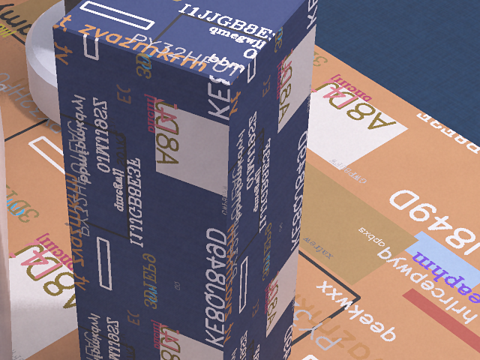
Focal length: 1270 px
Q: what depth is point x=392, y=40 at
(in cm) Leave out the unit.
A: 197.4
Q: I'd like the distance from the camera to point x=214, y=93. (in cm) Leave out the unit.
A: 44.0
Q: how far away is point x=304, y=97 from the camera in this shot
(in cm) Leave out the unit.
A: 51.2
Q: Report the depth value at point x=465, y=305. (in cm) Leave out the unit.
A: 65.0
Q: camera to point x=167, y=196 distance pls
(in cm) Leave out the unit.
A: 48.3
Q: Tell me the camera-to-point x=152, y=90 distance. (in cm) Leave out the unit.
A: 45.3
